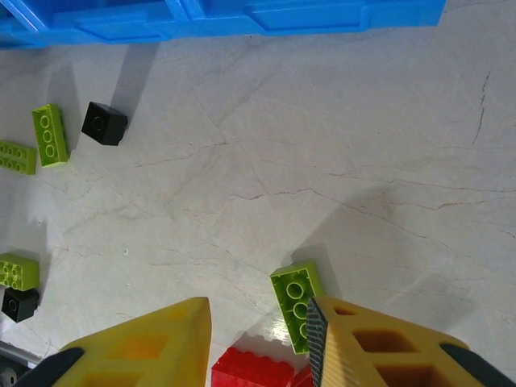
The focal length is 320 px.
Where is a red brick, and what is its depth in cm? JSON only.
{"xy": [254, 371], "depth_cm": 26.0}
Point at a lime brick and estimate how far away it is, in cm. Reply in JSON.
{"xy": [296, 300], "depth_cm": 24.4}
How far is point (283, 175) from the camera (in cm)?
25.7
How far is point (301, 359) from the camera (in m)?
0.264
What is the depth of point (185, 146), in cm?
29.0
